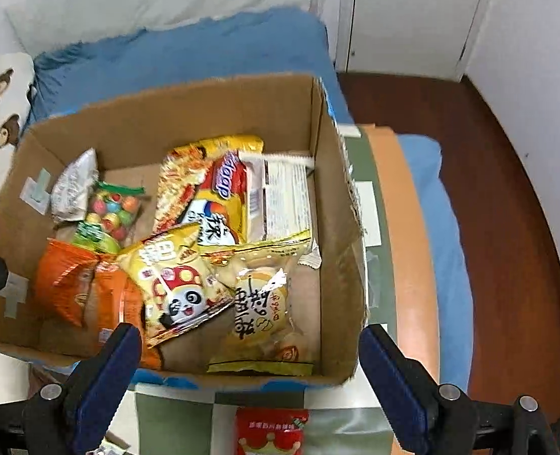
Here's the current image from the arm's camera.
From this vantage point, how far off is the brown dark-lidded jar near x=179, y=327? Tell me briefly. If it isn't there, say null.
null

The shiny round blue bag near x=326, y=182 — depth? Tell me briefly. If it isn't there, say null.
null

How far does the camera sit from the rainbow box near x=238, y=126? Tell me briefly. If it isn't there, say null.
null

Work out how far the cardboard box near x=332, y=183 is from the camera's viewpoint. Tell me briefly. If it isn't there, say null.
The camera sees the cardboard box near x=332, y=183 at a depth of 24.6 cm.

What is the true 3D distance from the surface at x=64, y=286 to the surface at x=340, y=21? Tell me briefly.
Taking depth into account, the surface at x=64, y=286 and the surface at x=340, y=21 are 170.4 cm apart.

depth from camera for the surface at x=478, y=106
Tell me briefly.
The camera sees the surface at x=478, y=106 at a depth of 159.7 cm.

